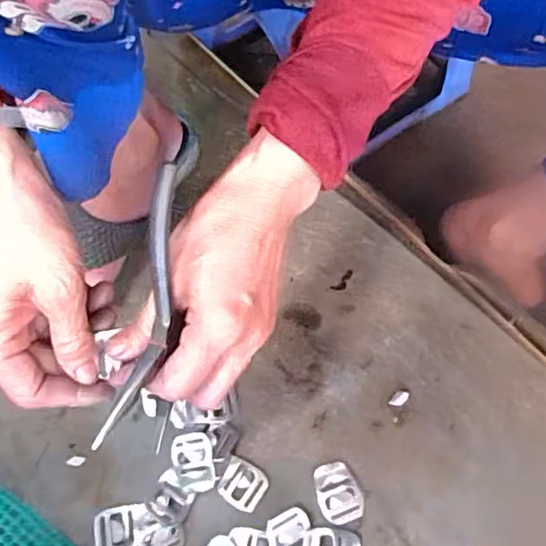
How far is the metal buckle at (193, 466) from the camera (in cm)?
39.9
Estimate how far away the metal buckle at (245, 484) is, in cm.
40.0
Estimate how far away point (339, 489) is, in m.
0.40
